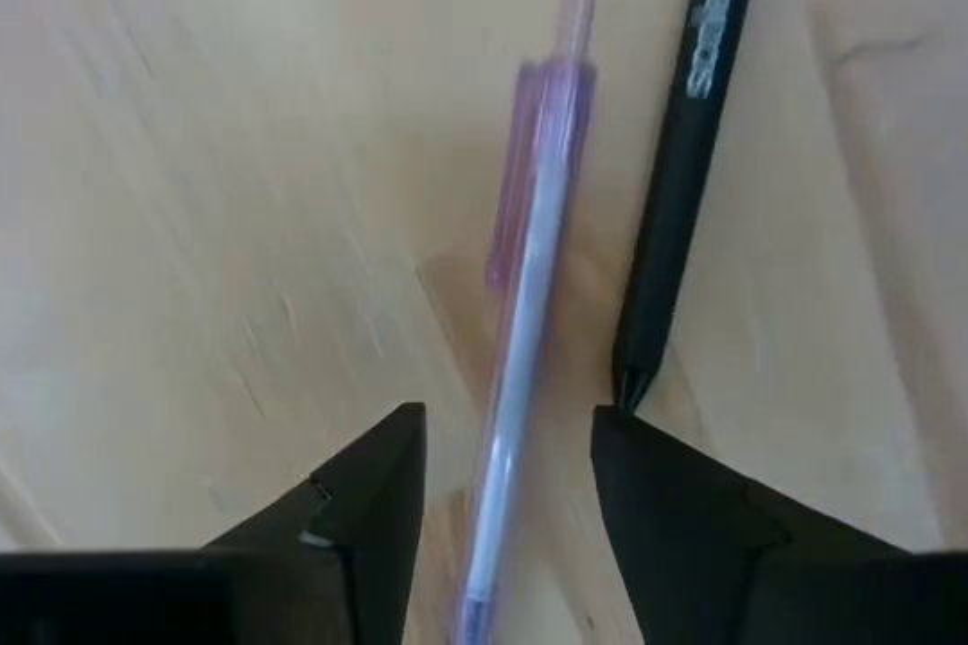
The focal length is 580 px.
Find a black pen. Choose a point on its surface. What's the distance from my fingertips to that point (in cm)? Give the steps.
Where the fingertips would meet: pixel (511, 429), depth ≈ 11.0 cm
Black pen: pixel (679, 196), depth ≈ 11.7 cm
Forward = object depth − fingertip depth = 11.7 − 11.0 = 0.7 cm
Right of the fingertips ≈ 3.5 cm
Down from the fingertips ≈ -4.6 cm
Straight-line distance = √(forward² + right² + down²) = √(0.7² + 3.5² + (-4.6)²) = 5.8 cm
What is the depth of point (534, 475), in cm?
13.3
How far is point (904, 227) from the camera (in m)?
0.125
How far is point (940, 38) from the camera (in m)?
0.117
